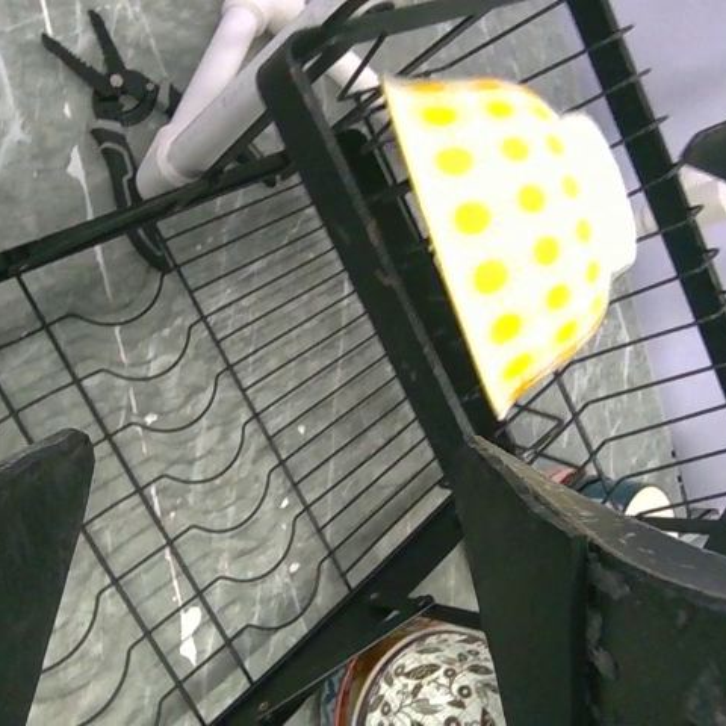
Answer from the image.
gripper approach distance the dish rack at pixel (309, 397): 20.2 centimetres
the yellow dotted bowl at pixel (513, 167) forward distance from tips along the tool axis: 7.1 centimetres
lateral move to align with the yellow dotted bowl at pixel (513, 167): right by 6.3 centimetres
fingertip-to-dish rack at pixel (309, 397) lateral offset: right by 1.3 centimetres
